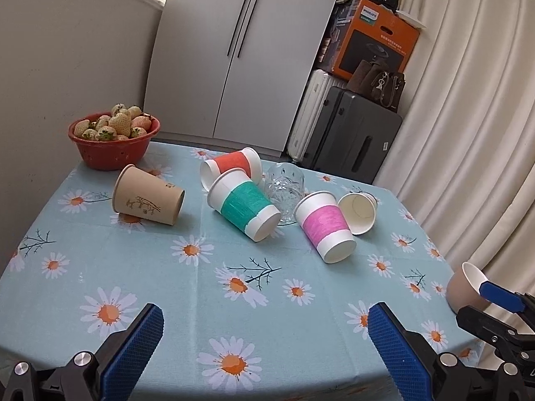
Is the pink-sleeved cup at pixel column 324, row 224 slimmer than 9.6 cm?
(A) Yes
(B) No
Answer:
A
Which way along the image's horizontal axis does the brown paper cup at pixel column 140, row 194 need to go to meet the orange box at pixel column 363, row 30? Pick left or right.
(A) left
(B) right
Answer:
B
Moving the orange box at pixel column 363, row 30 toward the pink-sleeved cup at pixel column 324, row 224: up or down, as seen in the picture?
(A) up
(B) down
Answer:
B
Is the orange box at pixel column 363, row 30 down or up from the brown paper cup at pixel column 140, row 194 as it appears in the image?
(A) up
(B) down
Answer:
A
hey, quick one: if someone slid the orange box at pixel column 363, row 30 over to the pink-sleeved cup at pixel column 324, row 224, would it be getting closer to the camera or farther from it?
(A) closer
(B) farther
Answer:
A
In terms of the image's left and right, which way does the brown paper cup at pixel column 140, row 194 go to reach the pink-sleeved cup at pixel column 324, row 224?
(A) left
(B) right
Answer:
B
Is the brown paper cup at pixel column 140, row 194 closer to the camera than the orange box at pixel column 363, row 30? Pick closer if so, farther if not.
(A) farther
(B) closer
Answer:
B
